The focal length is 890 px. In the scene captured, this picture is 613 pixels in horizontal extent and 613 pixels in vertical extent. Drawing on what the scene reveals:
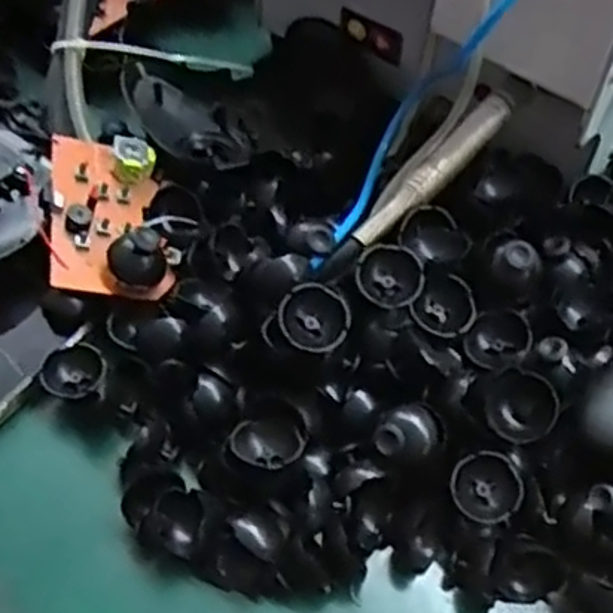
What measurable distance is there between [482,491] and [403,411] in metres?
0.045

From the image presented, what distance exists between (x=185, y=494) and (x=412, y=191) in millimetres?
161

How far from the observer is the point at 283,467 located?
0.347 metres

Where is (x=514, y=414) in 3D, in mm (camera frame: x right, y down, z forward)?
(84, 44, 356)

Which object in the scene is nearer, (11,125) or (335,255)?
(335,255)

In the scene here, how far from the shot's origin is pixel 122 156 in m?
0.438

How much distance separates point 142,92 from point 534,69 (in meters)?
0.198

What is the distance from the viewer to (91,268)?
1.334ft

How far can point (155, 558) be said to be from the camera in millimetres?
354

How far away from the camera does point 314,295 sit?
0.357 m

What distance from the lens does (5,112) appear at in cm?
46.5

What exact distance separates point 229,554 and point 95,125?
253 millimetres

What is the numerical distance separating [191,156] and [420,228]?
13.4 cm

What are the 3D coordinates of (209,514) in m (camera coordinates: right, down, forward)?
(-0.038, 0.081, 0.337)

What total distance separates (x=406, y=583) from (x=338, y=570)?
35 millimetres

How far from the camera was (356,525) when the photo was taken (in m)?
0.341

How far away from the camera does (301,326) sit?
1.176ft

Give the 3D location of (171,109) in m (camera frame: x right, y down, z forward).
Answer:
(-0.070, -0.101, 0.475)

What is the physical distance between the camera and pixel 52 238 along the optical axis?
0.405 m
